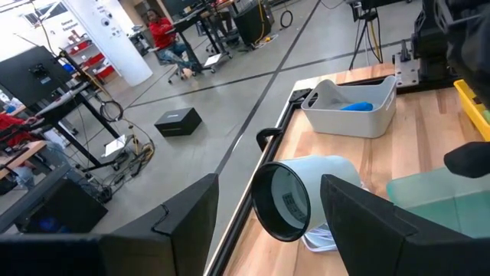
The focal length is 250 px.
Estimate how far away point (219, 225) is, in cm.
170.1
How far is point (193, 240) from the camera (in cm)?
7.3
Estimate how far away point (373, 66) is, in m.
0.764
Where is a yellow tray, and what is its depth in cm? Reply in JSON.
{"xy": [473, 110], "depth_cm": 42.7}
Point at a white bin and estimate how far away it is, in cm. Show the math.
Pixel: (361, 123)
Edge pixels: (302, 106), (395, 106)
Apparent size = 395 - 302 = 93 px
True size ≈ 21.0 cm
Distance from the camera = focal length · true size / apparent size = 250 · 21.0 / 93 = 56.5 cm
